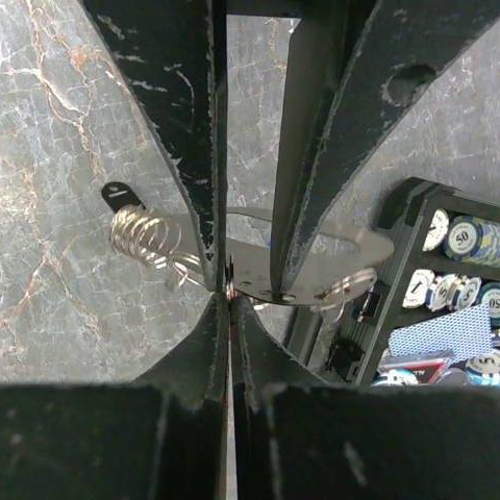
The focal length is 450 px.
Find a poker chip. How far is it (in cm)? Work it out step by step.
Pixel: (423, 276)
Endpoints: (411, 308), (425, 269)
Span in pixels = sqrt((425 - 411)^2 + (308 - 269)^2) = 41 px
Actual span ≈ 3.6 cm
Distance from the camera = focal length * actual span / span in pixels = 450 * 3.6 / 41 = 39.5 cm
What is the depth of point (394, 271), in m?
0.36
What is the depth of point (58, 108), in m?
0.30
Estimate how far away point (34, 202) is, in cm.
31.1
